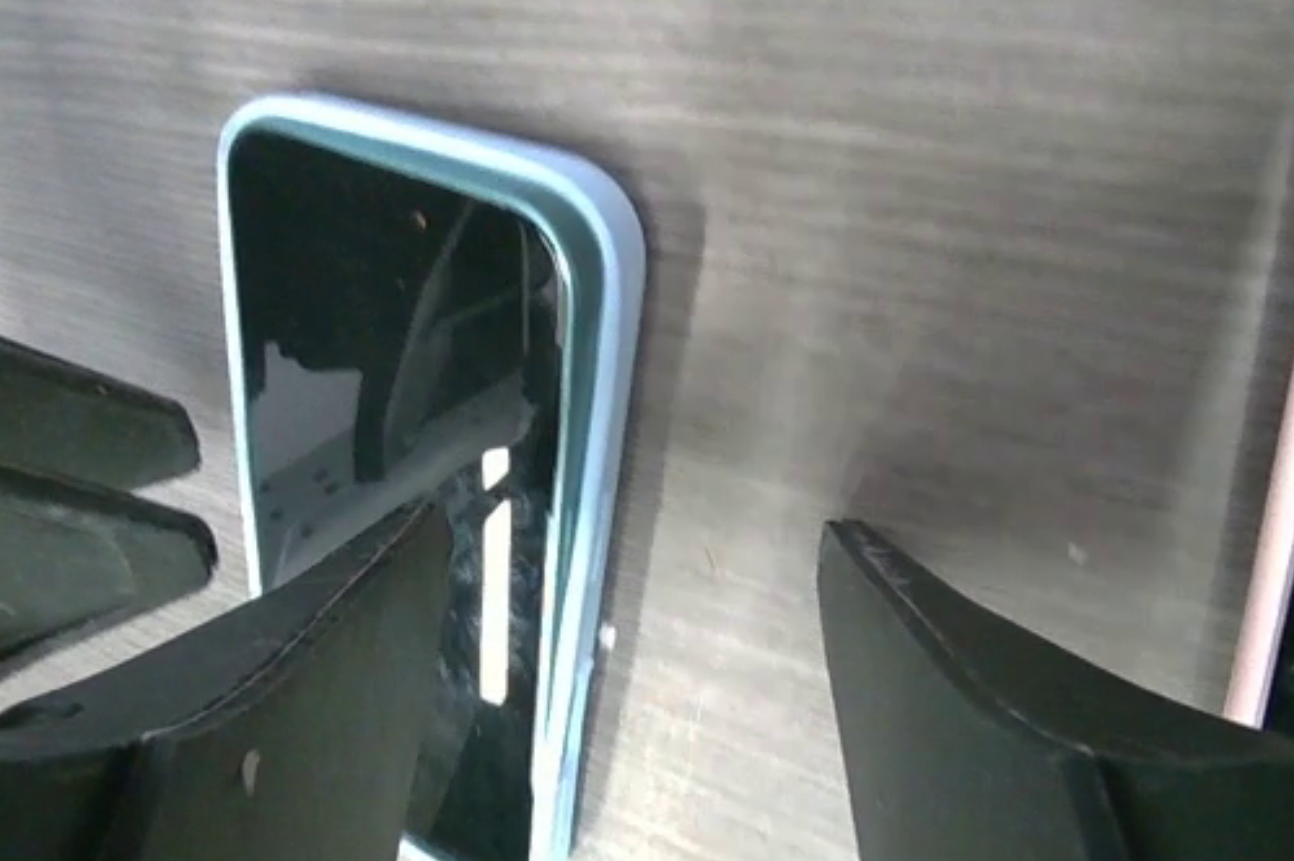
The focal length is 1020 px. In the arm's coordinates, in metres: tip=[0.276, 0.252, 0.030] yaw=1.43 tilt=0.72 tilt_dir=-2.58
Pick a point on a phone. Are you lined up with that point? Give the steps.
Phone: pixel (431, 278)
Where the gripper would land if it went straight down: (679, 501)
Gap right in the picture ≈ -0.035 m
Gap up in the picture ≈ 0.035 m
Picture right, in the arm's axes = (cos(yaw), sin(yaw)) = (cos(1.43), sin(1.43)) = (0.140, 0.990)
Picture up, in the arm's axes = (-sin(yaw), cos(yaw)) = (-0.990, 0.140)
Move = gap right * picture right + gap up * picture up = -0.035 * (0.140, 0.990) + 0.035 * (-0.990, 0.140) = (-0.040, -0.030) m
Target = tip + move = (0.276, 0.252) + (-0.040, -0.030) = (0.236, 0.222) m
Distance to move = sqrt((-0.040)^2 + (-0.030)^2) = 0.050 m
Lined up (within 0.02 m)? 0.050 >= 0.02, so no
